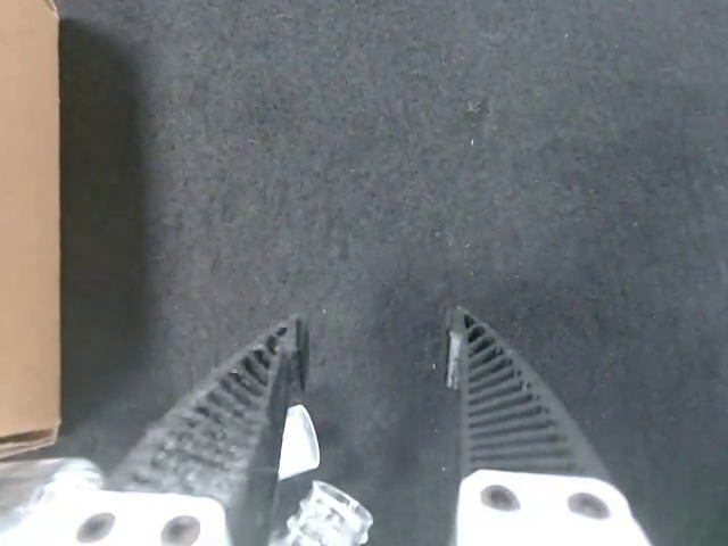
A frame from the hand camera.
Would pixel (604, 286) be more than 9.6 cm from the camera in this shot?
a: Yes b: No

a: Yes

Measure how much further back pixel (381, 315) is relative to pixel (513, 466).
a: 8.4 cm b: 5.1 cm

a: 8.4 cm

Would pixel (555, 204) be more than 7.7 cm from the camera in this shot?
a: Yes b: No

a: Yes

